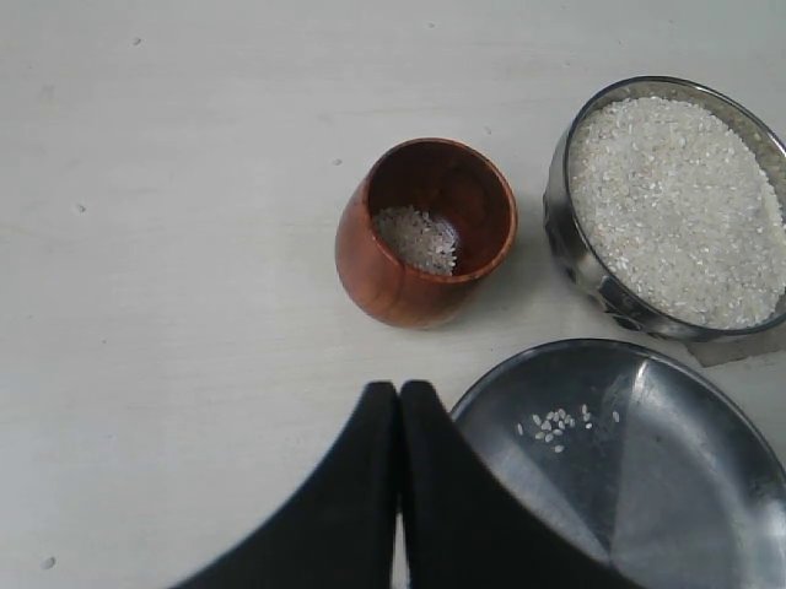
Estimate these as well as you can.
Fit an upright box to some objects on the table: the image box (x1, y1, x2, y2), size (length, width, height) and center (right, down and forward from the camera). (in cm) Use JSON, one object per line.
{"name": "brown wooden cup", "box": [335, 139, 517, 328], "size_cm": [7.3, 6.4, 7.8], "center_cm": [0.9, -2.1, 27.8]}

